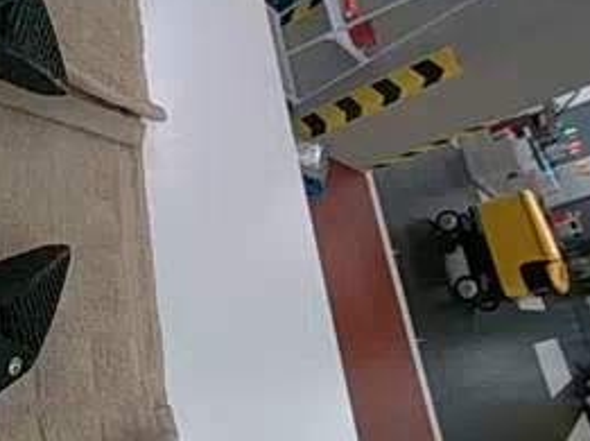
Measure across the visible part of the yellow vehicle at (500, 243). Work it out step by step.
True span ≈ 71.0 cm
Edges: (489, 202), (515, 298)
Span in pixels = √((515 − 489)² + (298 − 202)²) = 99 px
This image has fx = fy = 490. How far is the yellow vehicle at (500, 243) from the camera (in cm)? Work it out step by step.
Distance = focal length × true span ÷ span in pixels = 490 × 71.0 ÷ 99 = 351.4 cm
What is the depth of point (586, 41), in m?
2.01
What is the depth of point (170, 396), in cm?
27.1
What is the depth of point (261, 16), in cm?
55.9
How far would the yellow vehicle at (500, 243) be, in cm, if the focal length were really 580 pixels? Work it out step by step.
Distance = focal length × true span ÷ span in pixels = 580 × 71.0 ÷ 99 = 416.0 cm
